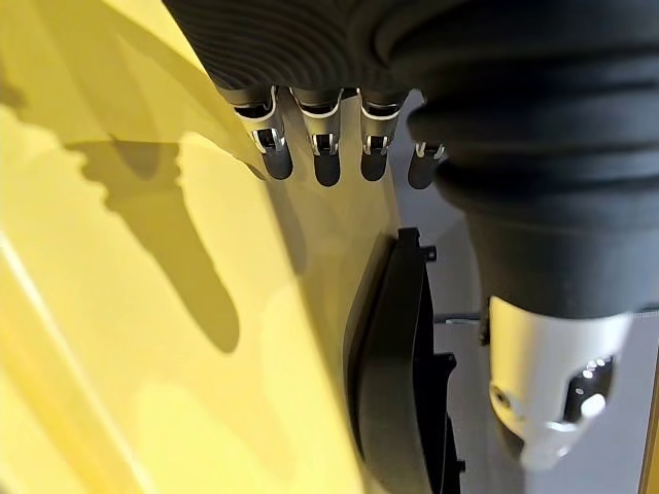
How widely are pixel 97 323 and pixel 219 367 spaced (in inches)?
1.88

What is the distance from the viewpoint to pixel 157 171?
0.110 meters

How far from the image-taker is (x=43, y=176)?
82mm

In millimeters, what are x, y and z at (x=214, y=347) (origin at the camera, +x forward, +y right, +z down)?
(124, -47, 31)

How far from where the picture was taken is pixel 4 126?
0.075 meters

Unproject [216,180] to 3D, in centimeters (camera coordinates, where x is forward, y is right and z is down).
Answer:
(13.4, -5.0, -3.5)

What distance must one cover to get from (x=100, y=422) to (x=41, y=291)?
0.126 feet

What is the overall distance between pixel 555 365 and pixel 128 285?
11.2 cm

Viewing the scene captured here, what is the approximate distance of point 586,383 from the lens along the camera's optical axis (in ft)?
0.211

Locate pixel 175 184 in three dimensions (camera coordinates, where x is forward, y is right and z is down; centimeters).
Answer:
(11.6, -5.8, -2.9)

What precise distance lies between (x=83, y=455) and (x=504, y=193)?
116 mm

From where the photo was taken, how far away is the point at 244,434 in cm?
13.4

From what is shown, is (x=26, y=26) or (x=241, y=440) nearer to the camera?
(x=26, y=26)

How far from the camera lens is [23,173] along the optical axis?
0.078 m

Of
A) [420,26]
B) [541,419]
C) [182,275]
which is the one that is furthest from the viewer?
[182,275]

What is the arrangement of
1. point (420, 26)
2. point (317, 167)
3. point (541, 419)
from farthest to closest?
point (317, 167) → point (541, 419) → point (420, 26)

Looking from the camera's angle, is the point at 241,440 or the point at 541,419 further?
the point at 241,440

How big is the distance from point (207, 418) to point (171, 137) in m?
0.103

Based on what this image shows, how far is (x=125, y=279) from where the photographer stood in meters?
0.098

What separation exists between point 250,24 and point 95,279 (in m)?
0.077

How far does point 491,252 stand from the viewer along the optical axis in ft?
0.201

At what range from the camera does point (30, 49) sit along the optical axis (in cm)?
8.1
